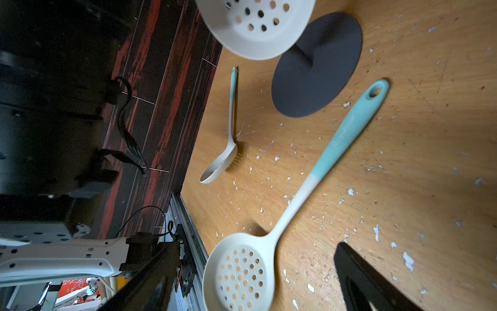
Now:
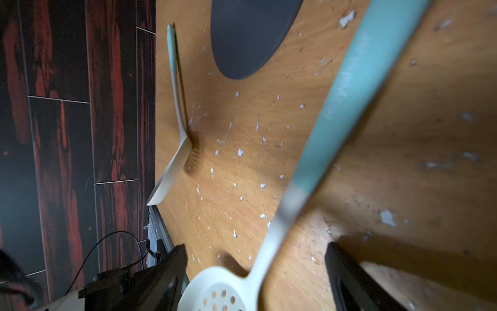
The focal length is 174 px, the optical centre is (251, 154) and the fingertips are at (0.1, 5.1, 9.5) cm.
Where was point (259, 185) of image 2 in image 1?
[287, 178]
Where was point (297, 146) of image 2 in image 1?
[314, 158]
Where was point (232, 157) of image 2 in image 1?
[270, 161]
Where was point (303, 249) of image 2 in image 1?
[311, 213]
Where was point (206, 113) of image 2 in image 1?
[254, 131]
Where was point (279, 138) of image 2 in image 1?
[304, 152]
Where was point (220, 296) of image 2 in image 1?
[240, 253]
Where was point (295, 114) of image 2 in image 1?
[316, 141]
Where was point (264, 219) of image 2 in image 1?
[286, 198]
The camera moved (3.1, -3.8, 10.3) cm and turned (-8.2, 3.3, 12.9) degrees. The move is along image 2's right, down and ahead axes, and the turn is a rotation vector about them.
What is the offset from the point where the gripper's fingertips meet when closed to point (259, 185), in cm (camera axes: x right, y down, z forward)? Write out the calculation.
Match in image 1: (287, 178)
Lens distortion: small
Corrected for the turn = (287, 178) rotated by (8.2, -3.3, -12.9) degrees = (278, 146)
Disparity in y = 146 - 185 = -39 px
Pixels from centre = 146 - 154 = -8 px
Depth = (focal length × move down - pixels from centre × move ahead) / disparity = (174 × (-3.8) - (-8) × 10.3) / (-39) = (-661.2 - (-82.4)) / (-39) = -578.8 / (-39) = 14.8 cm
Right of the camera = (x - centre x) × depth / focal length = (259 - 251) × 14.8 / 174 = 0.7 cm
Down from the camera = (y - centre y) × depth / focal length = (185 - 154) × 14.8 / 174 = 2.6 cm
From the fingertips = (right, down, depth) - fingertips = (0.7, 2.6, 14.8) - (0.1, 5.1, 9.5) = (0.6, -2.5, 5.3) cm
If I closed now, would that point be between the fingertips? no
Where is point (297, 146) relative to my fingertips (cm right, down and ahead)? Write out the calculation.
Match in image 1: (314, 158)
Lens distortion: small
Corrected for the turn = (314, 158) rotated by (8.2, -3.3, -12.9) degrees = (300, 120)
Disparity in y = 120 - 146 = -26 px
Pixels from centre = 120 - 154 = -34 px
Depth = (focal length × move down - pixels from centre × move ahead) / disparity = (174 × (-3.8) - (-34) × 10.3) / (-26) = (-661.2 - (-350.2)) / (-26) = -311 / (-26) = 12.0 cm
Right of the camera = (x - centre x) × depth / focal length = (297 - 251) × 12.0 / 174 = 3.2 cm
Down from the camera = (y - centre y) × depth / focal length = (146 - 154) × 12.0 / 174 = -0.6 cm
From the fingertips = (right, down, depth) - fingertips = (3.2, -0.6, 12.0) - (0.1, 5.1, 9.5) = (3.1, -5.7, 2.5) cm
If I closed now, would that point be between the fingertips? no
